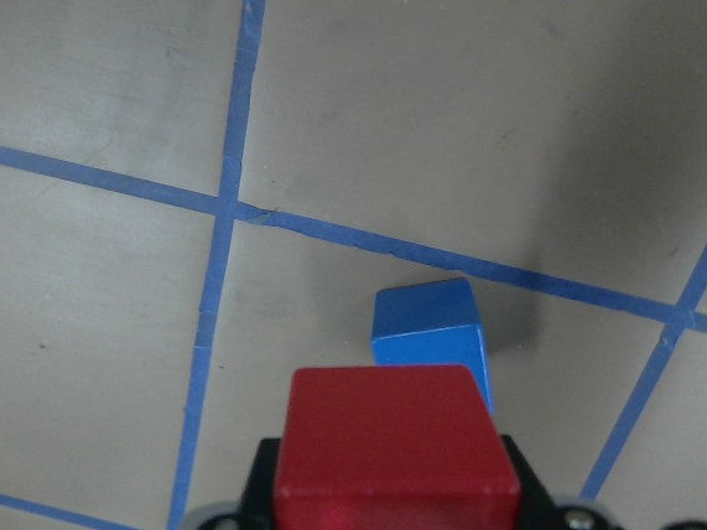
Comparing how far pixel [363, 289] and pixel [498, 495] are from the camera, the farther is pixel [363, 289].
Given pixel [490, 124] and pixel [81, 398], the farther one from the lens is pixel [81, 398].
In terms of distance to the camera, between pixel [583, 458] and pixel [381, 151] the larger belongs to pixel [583, 458].
